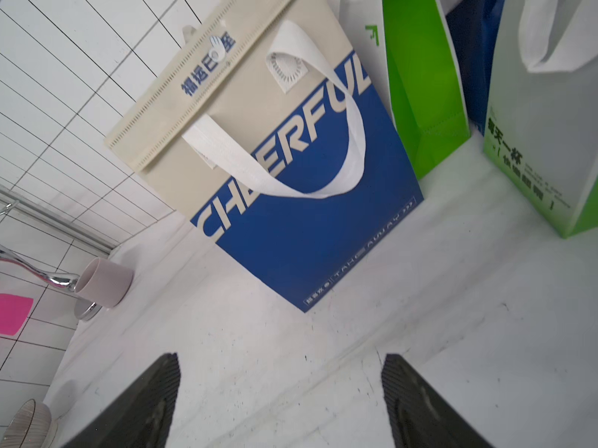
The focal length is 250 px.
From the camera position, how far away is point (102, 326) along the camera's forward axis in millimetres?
590

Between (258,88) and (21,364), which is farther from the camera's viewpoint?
(21,364)

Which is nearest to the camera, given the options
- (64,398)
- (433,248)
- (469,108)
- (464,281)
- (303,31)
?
(303,31)

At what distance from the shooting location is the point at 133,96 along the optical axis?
50.4 centimetres

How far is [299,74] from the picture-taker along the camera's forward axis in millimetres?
202

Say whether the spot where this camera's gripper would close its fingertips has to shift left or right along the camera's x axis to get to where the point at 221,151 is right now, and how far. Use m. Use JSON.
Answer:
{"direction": "left", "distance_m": 0.055}

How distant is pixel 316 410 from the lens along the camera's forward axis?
26.2 centimetres

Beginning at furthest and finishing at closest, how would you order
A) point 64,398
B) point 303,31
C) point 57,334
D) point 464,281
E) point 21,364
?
point 57,334
point 21,364
point 64,398
point 464,281
point 303,31

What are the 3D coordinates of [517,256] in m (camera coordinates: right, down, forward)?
(0.198, 0.028, 0.244)

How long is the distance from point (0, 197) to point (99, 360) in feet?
1.82

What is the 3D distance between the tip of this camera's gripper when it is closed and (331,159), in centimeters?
18.5

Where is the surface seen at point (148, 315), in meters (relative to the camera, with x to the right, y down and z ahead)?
(-0.321, 0.182, 0.510)

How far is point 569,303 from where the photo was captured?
212 mm

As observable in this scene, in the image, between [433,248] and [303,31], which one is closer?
[303,31]

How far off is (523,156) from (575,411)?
0.18 metres

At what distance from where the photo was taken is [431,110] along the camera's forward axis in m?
0.29

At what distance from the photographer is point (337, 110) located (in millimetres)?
222

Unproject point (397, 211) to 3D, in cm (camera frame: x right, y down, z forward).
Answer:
(11.6, -1.4, 30.8)

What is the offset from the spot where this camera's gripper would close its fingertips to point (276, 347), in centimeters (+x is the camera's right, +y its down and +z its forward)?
(-2.4, 9.9, 22.7)

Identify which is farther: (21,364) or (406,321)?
(21,364)

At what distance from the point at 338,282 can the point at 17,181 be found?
0.91m

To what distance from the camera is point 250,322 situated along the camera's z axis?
1.194 ft

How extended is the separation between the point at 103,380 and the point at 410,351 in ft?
1.90

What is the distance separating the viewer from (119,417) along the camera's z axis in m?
0.06

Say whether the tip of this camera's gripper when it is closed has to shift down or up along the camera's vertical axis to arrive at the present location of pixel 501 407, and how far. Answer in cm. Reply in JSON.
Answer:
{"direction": "down", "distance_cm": 7.8}

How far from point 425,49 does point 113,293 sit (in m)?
0.73

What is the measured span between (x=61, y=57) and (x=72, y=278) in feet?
1.64
